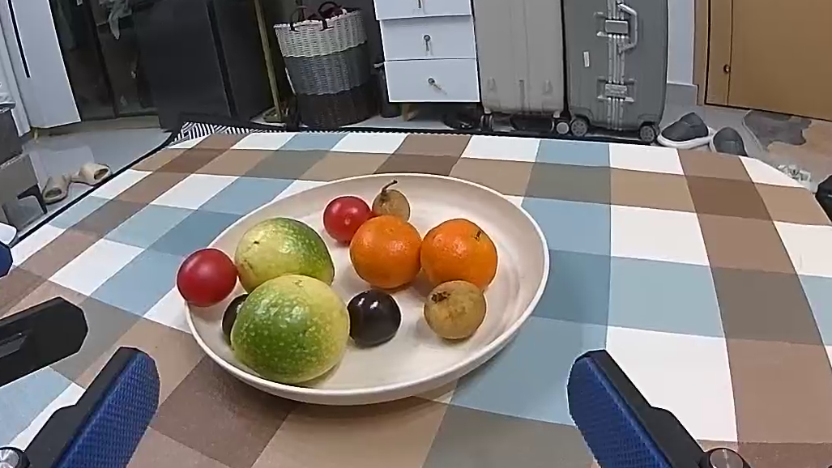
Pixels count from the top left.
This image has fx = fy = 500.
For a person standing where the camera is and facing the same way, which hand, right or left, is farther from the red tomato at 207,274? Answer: right
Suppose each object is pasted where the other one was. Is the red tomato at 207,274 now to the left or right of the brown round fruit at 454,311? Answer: right
